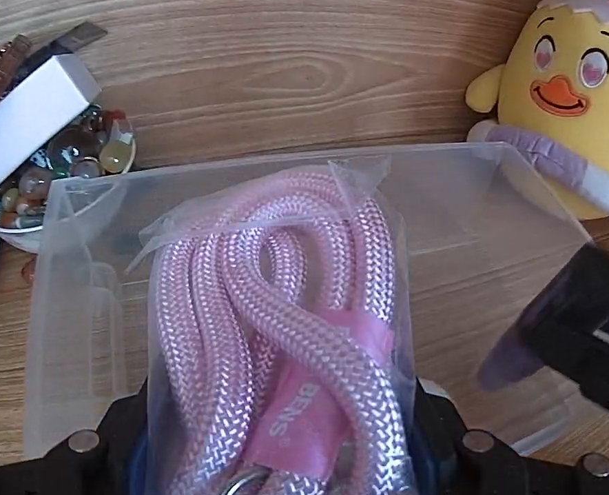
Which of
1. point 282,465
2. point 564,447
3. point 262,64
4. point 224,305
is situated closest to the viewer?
point 282,465

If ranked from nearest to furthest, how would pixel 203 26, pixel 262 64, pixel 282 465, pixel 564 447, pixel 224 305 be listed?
pixel 282 465 → pixel 224 305 → pixel 564 447 → pixel 203 26 → pixel 262 64

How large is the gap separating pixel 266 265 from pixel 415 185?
6.06 inches

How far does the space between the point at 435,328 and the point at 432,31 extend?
23.1 cm

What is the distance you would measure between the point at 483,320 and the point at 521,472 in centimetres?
18.7

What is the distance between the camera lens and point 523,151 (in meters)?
0.257

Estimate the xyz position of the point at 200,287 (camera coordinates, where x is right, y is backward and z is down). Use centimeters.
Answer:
(-2.6, -10.3, 1.0)

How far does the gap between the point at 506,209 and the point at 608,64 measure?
133mm

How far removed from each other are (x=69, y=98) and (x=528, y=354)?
23.3 cm

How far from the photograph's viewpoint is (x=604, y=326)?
109mm

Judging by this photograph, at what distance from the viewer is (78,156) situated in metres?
0.211

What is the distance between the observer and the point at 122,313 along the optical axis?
21.1 cm

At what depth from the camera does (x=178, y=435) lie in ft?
0.264

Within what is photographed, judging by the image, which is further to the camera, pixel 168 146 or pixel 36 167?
pixel 168 146

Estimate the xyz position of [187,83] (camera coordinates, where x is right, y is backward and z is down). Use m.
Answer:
(-0.080, -0.270, -0.114)

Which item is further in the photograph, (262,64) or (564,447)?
(262,64)

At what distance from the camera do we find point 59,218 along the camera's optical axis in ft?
0.528

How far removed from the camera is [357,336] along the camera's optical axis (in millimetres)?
95

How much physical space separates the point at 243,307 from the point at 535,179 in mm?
199

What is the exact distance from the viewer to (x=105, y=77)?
0.801ft

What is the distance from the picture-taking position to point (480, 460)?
0.069 m

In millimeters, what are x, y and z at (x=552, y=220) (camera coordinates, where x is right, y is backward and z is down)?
(141, -210, -16)

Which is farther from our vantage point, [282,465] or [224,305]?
[224,305]
